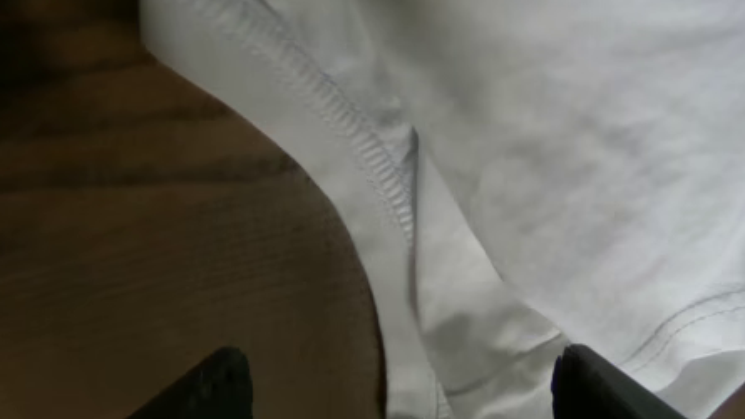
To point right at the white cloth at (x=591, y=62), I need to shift 1.8 in to the right and 1.6 in up.
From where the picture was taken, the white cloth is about 5.1 in away.
